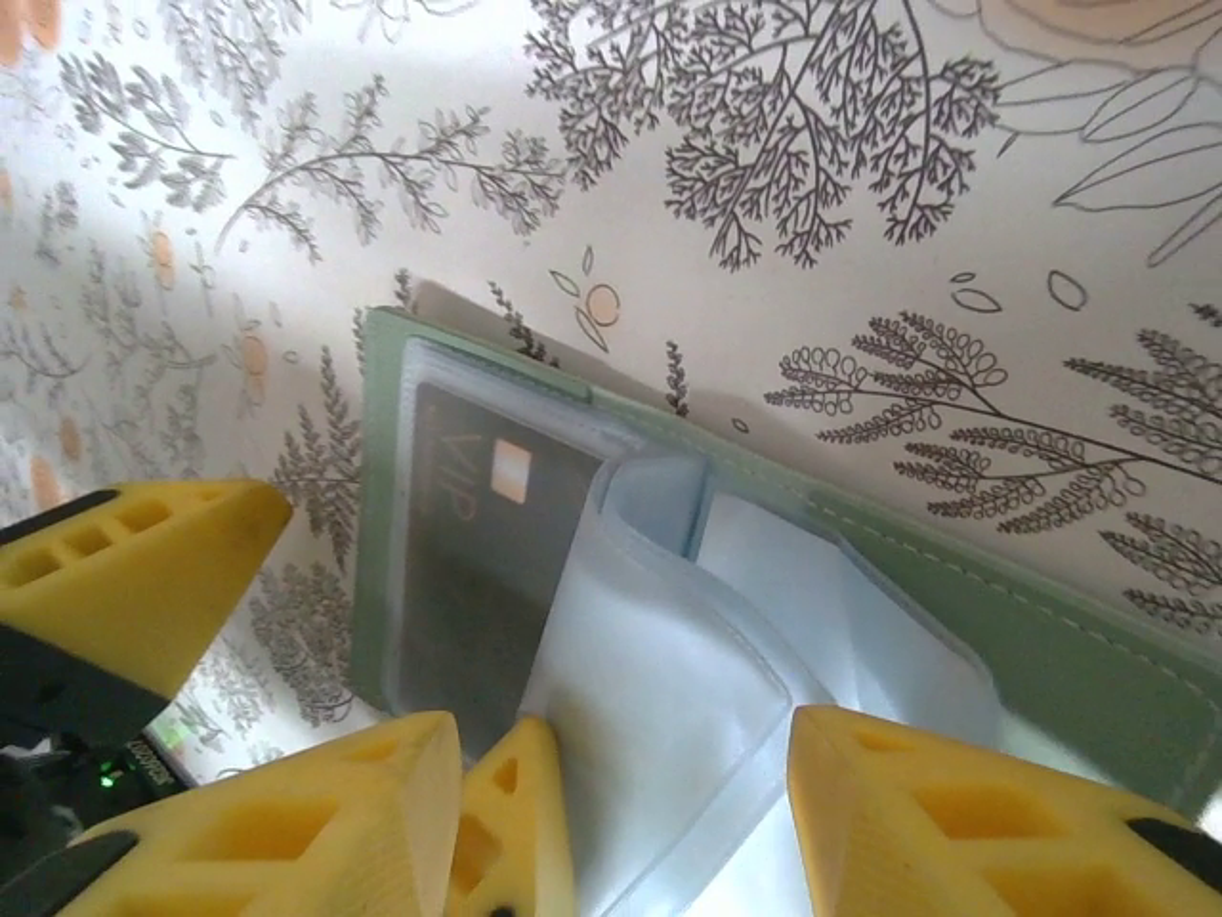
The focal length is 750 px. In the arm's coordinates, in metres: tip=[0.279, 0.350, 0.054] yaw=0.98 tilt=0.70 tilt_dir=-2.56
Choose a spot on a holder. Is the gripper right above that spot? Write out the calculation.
Holder: at (1070, 667)
Where the gripper would land: (718, 673)
Error right in the image ≈ 0.043 m
Error up in the image ≈ 0.006 m
Image right, in the arm's axes = (cos(yaw), sin(yaw)) = (cos(0.98), sin(0.98)) = (0.557, 0.830)
Image up, in the arm's axes = (-sin(yaw), cos(yaw)) = (-0.830, 0.557)
Move = error right × image right + error up × image up = 0.043 × (0.557, 0.830) + 0.006 × (-0.830, 0.557) = (0.019, 0.039) m
New position = tip + move = (0.279, 0.350) + (0.019, 0.039) = (0.298, 0.389) m
Distance to move = √(0.019² + 0.039²) = 0.043 m
Lined up (within 0.02 m)? 0.043 ≥ 0.02, so no
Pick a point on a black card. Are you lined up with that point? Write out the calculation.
Black card: at (470, 554)
Where the gripper would land: (718, 673)
Error right in the image ≈ -0.062 m
Error up in the image ≈ 0.005 m
Image right, in the arm's axes = (cos(yaw), sin(yaw)) = (cos(0.98), sin(0.98)) = (0.557, 0.830)
Image up, in the arm's axes = (-sin(yaw), cos(yaw)) = (-0.830, 0.557)
Move = error right × image right + error up × image up = -0.062 × (0.557, 0.830) + 0.005 × (-0.830, 0.557) = (-0.039, -0.049) m
New position = tip + move = (0.279, 0.350) + (-0.039, -0.049) = (0.240, 0.301) m
Distance to move = √((-0.039)² + (-0.049)²) = 0.063 m
Lined up (within 0.02 m)? 0.063 ≥ 0.02, so no
